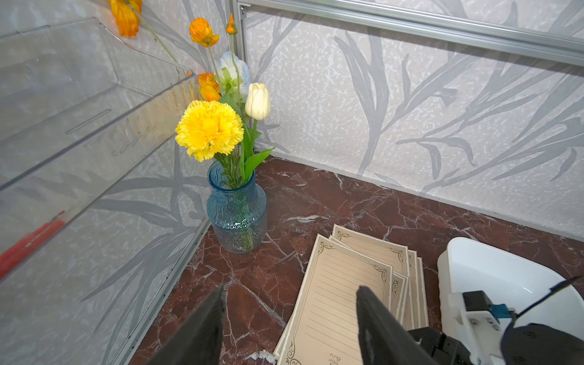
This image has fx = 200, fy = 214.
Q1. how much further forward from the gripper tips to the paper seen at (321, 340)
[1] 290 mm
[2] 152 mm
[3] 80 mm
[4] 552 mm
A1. [2] 152 mm

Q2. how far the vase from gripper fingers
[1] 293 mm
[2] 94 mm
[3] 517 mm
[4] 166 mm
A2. [1] 293 mm

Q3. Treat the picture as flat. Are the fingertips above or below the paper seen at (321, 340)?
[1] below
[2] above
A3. [2] above

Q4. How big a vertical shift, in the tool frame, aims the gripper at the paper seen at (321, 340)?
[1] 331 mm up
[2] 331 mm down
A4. [2] 331 mm down

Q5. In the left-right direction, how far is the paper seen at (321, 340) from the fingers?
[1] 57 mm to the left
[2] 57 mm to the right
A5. [2] 57 mm to the right

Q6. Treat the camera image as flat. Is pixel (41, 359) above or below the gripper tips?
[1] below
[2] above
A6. [1] below

